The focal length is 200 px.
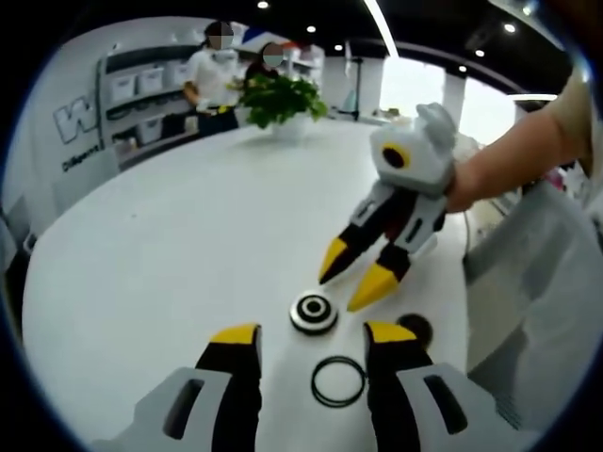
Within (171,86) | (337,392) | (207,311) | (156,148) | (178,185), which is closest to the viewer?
(337,392)

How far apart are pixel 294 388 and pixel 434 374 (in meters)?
0.120

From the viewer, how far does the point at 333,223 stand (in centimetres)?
30.6

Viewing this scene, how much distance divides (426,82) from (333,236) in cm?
543.2

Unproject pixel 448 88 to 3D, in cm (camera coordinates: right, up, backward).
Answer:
(339.9, 345.3, -300.2)

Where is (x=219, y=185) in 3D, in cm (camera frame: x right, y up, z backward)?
(-20.3, 10.2, -41.2)

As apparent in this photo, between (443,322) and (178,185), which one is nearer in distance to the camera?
(443,322)

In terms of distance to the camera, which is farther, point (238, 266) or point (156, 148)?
point (156, 148)

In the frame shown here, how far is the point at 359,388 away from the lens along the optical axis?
12.3cm

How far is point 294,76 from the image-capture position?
113.10 inches

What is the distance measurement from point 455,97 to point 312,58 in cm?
350.8

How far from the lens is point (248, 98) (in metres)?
0.620

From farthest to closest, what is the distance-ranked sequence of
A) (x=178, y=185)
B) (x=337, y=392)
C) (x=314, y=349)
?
(x=178, y=185)
(x=314, y=349)
(x=337, y=392)

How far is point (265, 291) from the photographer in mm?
203

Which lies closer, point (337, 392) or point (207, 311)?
point (337, 392)

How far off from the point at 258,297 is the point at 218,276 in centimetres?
5.9

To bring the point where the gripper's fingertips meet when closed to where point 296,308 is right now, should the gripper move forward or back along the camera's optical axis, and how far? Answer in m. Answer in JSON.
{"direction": "forward", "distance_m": 0.052}

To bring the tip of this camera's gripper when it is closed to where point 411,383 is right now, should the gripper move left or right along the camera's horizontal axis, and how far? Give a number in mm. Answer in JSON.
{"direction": "right", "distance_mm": 32}

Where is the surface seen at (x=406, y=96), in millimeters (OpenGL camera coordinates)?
(2380, 3284, -3631)

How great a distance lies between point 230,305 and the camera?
18.4 centimetres

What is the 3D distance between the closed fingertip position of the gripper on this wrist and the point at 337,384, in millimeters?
71

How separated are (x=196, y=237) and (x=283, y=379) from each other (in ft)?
0.753

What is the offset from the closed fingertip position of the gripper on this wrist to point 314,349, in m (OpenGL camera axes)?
(0.001, -0.046, -0.038)

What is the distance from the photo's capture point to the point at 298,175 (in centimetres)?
46.2

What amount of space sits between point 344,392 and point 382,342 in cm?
8.8

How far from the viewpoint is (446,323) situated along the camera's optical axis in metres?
0.165

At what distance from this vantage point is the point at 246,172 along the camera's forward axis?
18.69 inches
